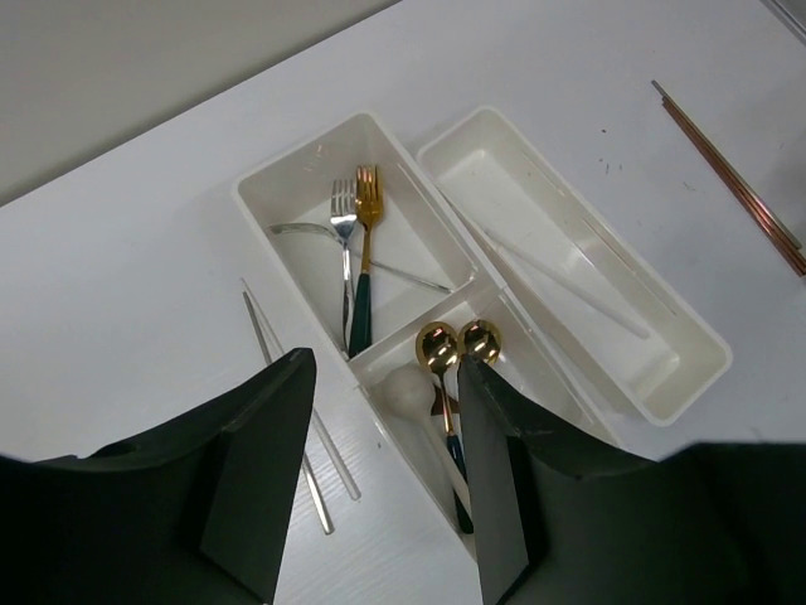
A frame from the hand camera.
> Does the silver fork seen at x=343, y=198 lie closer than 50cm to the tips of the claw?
yes
